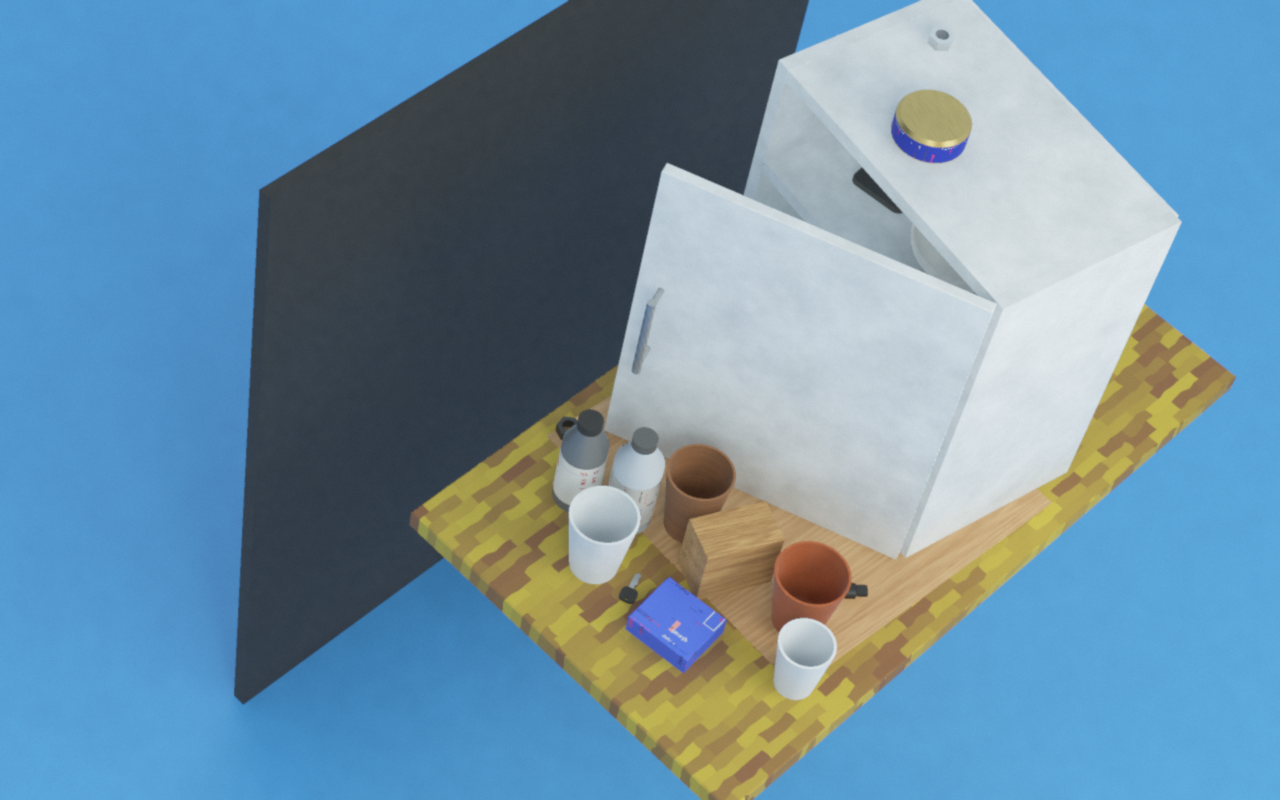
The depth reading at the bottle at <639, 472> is 314 cm.
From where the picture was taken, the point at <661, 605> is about 315 cm away.
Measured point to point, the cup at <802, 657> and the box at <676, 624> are 15 cm apart.
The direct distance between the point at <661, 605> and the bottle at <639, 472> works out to 15 cm.
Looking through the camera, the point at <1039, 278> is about 293 cm away.
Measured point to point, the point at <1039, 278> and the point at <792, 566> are 47 cm apart.
